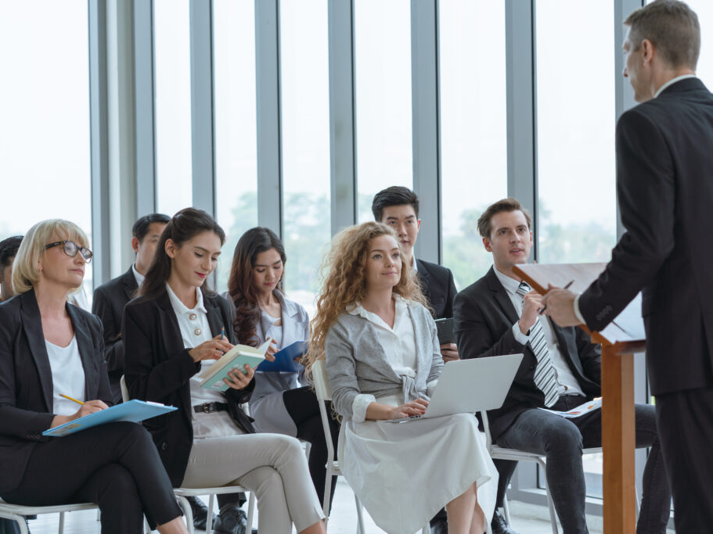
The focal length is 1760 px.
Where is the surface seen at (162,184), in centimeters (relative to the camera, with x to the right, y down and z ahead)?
(-164, -70, 1492)

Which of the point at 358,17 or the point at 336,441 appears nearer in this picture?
the point at 336,441

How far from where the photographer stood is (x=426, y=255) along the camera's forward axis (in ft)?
33.6

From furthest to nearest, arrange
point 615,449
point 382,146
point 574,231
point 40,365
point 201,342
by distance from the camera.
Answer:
1. point 382,146
2. point 574,231
3. point 201,342
4. point 40,365
5. point 615,449

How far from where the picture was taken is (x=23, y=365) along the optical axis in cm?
593

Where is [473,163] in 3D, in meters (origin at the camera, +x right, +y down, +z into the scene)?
(0.66, -0.58, 9.84)

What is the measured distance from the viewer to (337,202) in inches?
450

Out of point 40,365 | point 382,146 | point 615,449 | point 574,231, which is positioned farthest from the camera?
point 382,146

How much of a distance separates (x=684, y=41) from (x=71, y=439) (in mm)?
2464

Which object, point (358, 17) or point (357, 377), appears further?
point (358, 17)

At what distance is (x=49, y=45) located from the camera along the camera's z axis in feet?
49.7

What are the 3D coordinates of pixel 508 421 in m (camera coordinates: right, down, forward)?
(0.61, 0.62, 7.08)

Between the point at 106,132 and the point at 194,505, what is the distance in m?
6.72

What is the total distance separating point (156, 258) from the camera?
717 centimetres

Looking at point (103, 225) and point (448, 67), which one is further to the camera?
point (103, 225)

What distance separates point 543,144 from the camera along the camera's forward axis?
361 inches

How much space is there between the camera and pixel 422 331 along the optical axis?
7.29 meters

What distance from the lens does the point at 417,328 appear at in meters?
7.24

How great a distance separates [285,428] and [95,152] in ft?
24.4

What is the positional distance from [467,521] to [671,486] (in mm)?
2127

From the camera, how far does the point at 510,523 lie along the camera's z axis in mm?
8519

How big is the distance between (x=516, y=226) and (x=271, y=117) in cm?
499

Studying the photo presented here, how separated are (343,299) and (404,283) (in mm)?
414
